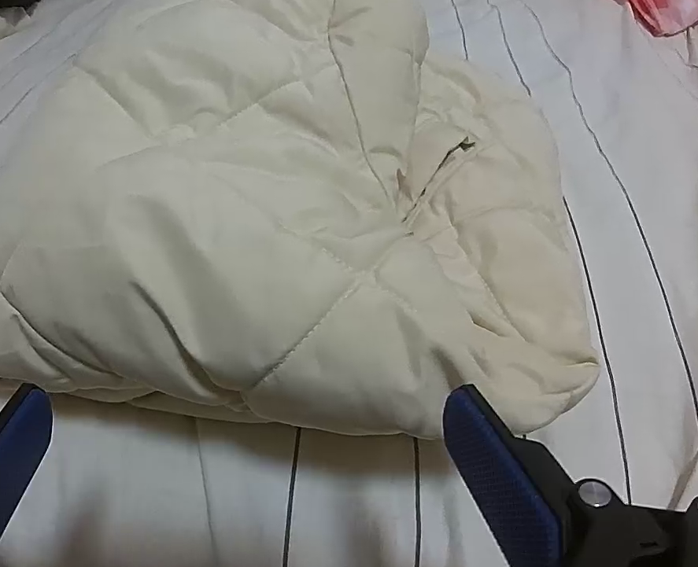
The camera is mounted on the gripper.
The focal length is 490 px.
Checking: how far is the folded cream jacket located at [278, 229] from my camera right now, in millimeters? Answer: About 149 mm.
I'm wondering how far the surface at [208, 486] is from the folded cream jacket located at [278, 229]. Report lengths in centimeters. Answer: About 11.9 cm.
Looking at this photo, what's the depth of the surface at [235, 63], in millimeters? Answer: About 198 mm.
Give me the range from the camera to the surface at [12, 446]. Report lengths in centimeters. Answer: About 8.0 cm.
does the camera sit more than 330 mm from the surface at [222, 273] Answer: No.
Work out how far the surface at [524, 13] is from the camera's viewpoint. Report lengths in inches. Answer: About 20.9 in.
